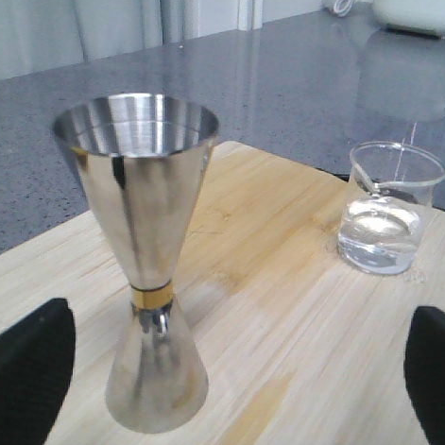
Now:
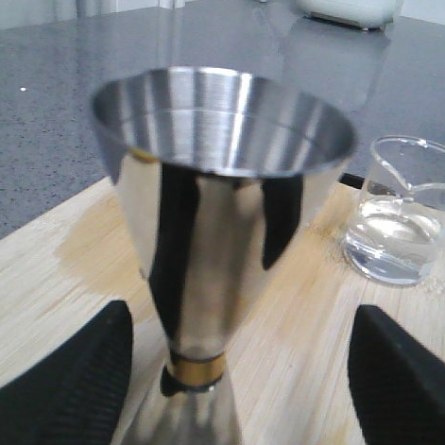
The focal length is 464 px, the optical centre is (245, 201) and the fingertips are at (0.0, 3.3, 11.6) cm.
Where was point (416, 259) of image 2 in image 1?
[393, 250]
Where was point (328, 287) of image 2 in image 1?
[314, 271]
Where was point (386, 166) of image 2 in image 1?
[358, 168]
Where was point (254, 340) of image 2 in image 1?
[237, 306]
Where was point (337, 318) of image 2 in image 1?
[314, 296]
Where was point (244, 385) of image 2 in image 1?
[218, 337]
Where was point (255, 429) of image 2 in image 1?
[219, 368]
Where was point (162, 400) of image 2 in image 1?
[127, 322]
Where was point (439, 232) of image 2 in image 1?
[418, 226]
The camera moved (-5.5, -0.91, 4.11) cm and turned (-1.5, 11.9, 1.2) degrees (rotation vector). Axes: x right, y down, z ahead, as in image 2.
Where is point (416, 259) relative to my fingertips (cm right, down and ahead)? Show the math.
In image 1: (393, 250)
Lens distortion: small
With the camera's turn undone = (393, 250) rotated by (1.5, -11.9, -1.2) degrees = (293, 234)
Shift in x = 293 - 416 = -123 px
Pixels from centre = 293 - 245 = 48 px
Depth = (focal length * move right - pixels from centre * move ahead) / shift = (464 * (-5.5) - 48 * 4.11) / (-123) = (-2552 - 197.28) / (-123) = -2749.28 / (-123) = 22.4 cm
Right of the camera = (x - centre x) * depth / focal length = (416 - 245) * 22.4 / 464 = 8.3 cm
Down from the camera = (y - centre y) * depth / focal length = (259 - 201) * 22.4 / 464 = 2.8 cm
Offset = (right, down, depth) - fingertips = (8.3, 2.8, 22.4) - (0.0, 3.3, 11.6) = (8.3, -0.5, 10.8) cm
Between the fingers? no
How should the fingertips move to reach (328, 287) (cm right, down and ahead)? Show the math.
In image 1: (314, 271)
Lens distortion: small
With the camera's turn undone = (314, 271) rotated by (1.5, -11.9, -1.2) degrees = (218, 258)
Shift in x = 218 - 328 = -110 px
Pixels from centre = 218 - 245 = -27 px
Depth = (focal length * move right - pixels from centre * move ahead) / shift = (464 * (-5.5) - (-27) * 4.11) / (-110) = (-2552 - (-110.97)) / (-110) = -2441.03 / (-110) = 22.2 cm
Right of the camera = (x - centre x) * depth / focal length = (328 - 245) * 22.2 / 464 = 4.0 cm
Down from the camera = (y - centre y) * depth / focal length = (287 - 201) * 22.2 / 464 = 4.1 cm
Offset = (right, down, depth) - fingertips = (4.0, 4.1, 22.2) - (0.0, 3.3, 11.6) = (4.0, 0.8, 10.6) cm
Between the fingers? no
